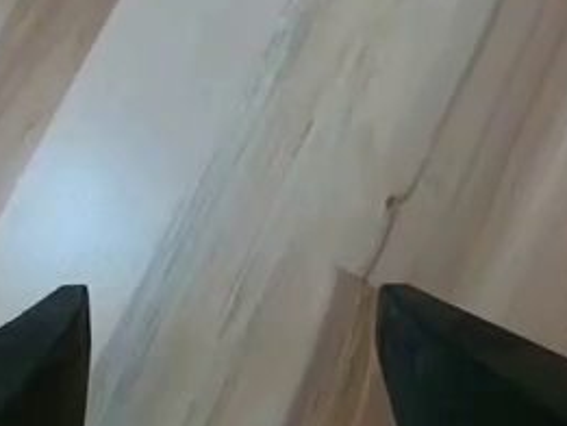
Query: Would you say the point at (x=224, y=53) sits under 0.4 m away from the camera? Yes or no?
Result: Yes.
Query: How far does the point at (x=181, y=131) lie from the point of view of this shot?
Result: Around 0.198 m.
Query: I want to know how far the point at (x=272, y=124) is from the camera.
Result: Around 0.203 m.
